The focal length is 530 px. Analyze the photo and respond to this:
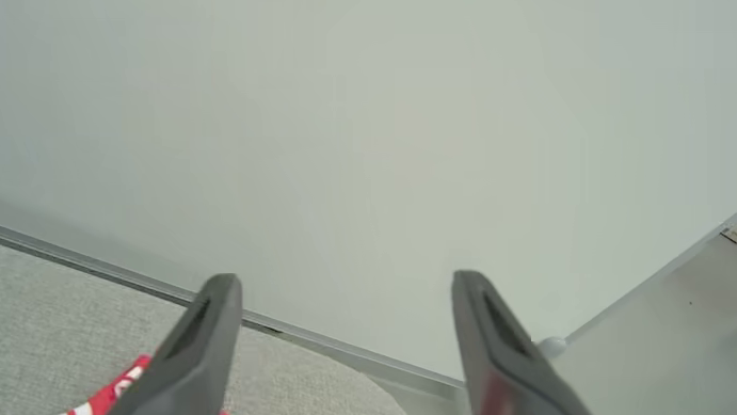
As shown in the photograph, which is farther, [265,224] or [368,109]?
[265,224]

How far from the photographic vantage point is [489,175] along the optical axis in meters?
0.617

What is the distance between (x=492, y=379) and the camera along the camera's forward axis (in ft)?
0.272

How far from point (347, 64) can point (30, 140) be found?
32.9 cm

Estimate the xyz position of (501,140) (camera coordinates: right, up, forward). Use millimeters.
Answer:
(142, 71, 588)

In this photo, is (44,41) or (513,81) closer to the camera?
(44,41)

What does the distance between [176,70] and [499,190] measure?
0.378 meters

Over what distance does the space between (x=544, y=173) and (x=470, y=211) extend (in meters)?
0.092

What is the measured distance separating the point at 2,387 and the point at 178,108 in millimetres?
346

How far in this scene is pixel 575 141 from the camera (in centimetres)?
59.9

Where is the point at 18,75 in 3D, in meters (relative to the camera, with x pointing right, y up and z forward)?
(-0.324, 0.124, 0.468)

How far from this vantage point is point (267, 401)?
0.292 metres

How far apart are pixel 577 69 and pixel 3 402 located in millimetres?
542

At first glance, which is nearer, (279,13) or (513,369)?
(513,369)

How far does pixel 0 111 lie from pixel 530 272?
64.4 centimetres

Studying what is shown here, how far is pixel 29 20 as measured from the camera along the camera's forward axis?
1.443 ft

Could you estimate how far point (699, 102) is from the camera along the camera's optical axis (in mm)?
564

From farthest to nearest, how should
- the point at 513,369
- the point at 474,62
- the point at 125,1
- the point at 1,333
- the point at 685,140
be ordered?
the point at 685,140 > the point at 474,62 > the point at 125,1 > the point at 1,333 > the point at 513,369

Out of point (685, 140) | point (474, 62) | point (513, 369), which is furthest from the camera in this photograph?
point (685, 140)

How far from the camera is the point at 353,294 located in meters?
0.710

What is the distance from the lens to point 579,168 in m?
0.621

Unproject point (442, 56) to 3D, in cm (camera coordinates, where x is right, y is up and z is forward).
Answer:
(6.8, 14.2, 51.6)

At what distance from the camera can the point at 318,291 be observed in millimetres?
698
